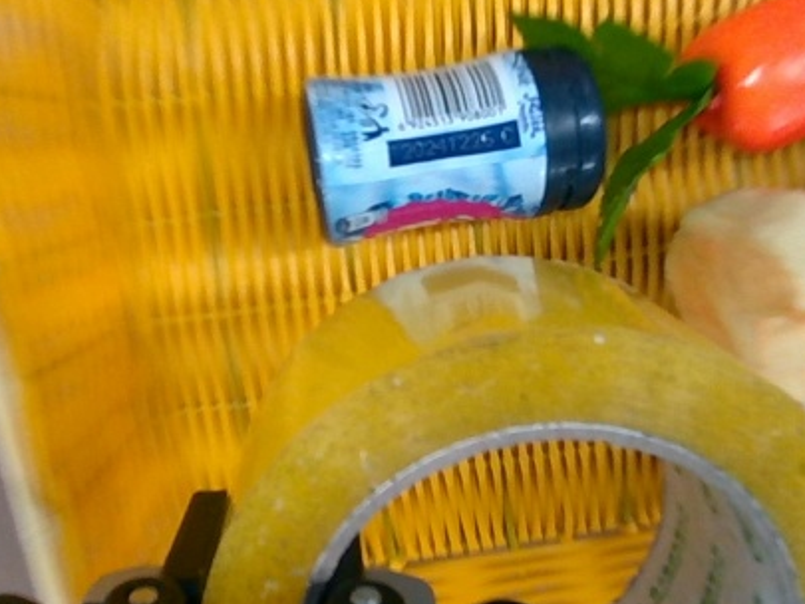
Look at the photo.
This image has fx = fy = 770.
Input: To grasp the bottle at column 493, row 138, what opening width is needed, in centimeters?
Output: 4.2
